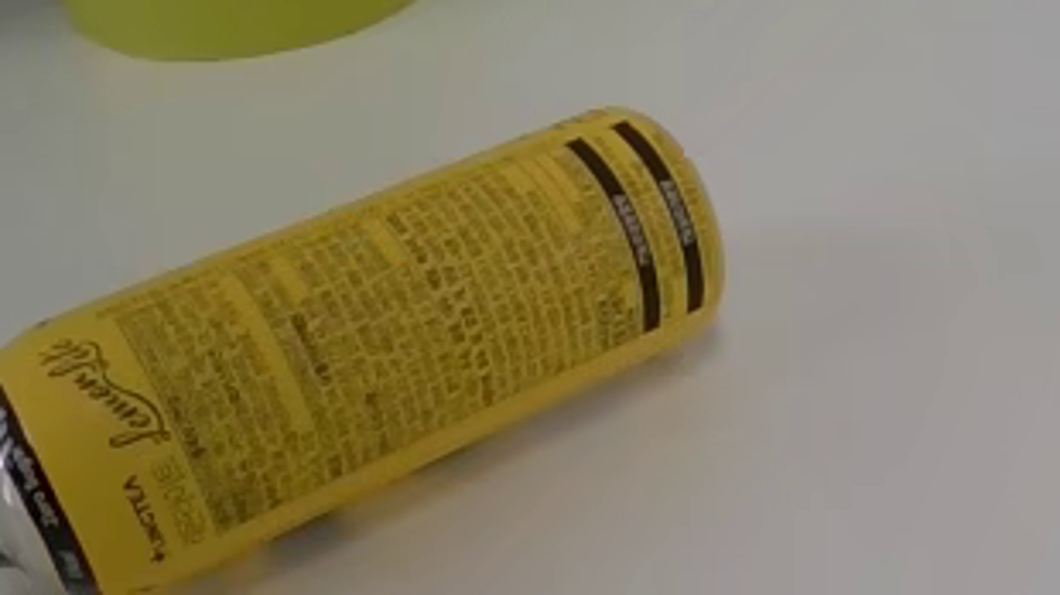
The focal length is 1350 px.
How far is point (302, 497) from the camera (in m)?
0.289
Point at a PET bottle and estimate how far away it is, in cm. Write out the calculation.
Location: (323, 360)
Edge pixels: (209, 257), (319, 522)
Size in pixels = √((319 − 209)² + (522 − 257)²) = 287 px
True size ≈ 6.3 cm
Depth = focal length × true size ÷ size in pixels = 1350 × 6.3 ÷ 287 = 29.6 cm
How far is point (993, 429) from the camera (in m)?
0.333
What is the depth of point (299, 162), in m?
0.452
